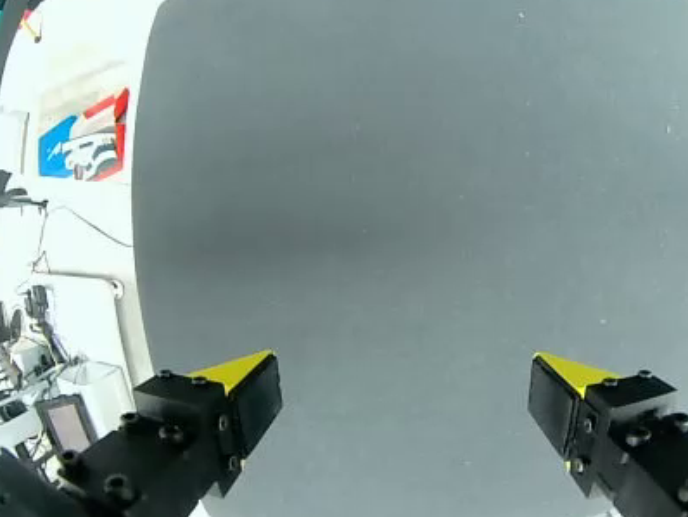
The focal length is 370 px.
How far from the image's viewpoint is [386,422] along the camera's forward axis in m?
0.332

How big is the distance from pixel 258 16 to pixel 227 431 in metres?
0.378

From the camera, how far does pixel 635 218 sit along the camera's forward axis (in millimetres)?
270

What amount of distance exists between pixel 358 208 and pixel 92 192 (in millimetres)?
1344

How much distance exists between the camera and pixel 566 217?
284 millimetres

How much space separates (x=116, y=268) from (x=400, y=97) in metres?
1.301

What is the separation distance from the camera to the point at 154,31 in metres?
0.338

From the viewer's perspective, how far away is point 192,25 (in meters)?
0.328

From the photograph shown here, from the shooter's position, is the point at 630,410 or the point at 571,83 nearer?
the point at 630,410

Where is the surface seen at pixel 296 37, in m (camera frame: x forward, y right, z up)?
(0.310, -0.054, 0.213)

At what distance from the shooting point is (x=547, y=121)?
0.911 ft

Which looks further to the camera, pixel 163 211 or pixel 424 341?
pixel 163 211

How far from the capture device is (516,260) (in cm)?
29.6

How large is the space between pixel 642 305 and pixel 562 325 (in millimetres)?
96

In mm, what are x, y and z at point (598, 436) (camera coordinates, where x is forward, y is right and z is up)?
(62, 56, -43)

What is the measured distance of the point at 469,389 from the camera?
31.5cm

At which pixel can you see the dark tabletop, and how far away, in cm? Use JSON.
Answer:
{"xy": [457, 166], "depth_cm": 29.7}
